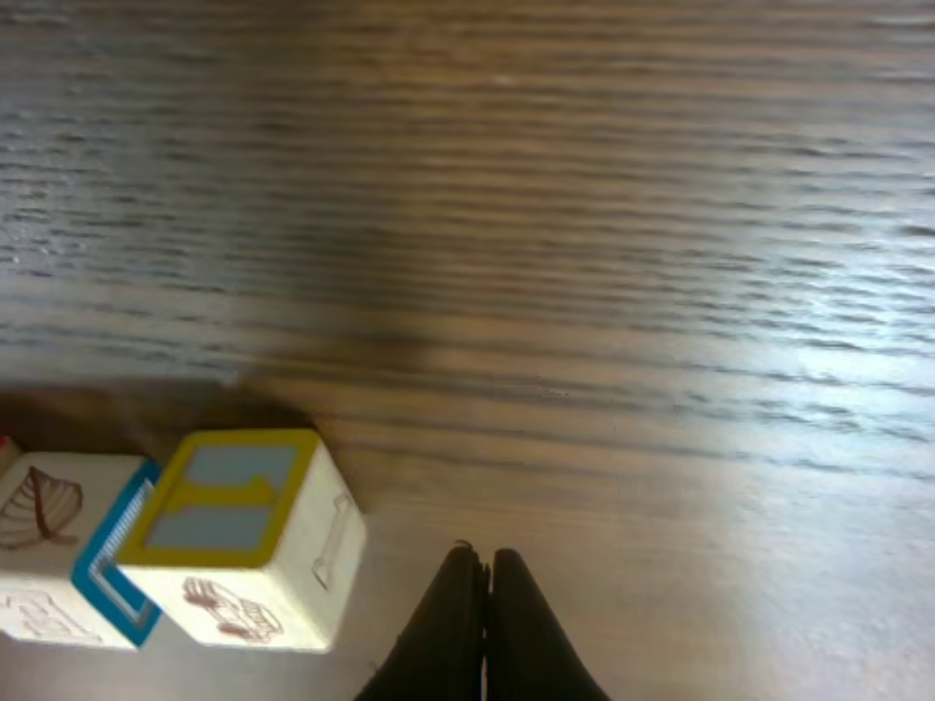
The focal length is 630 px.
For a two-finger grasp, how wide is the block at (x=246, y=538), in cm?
It measures about 4.4 centimeters.
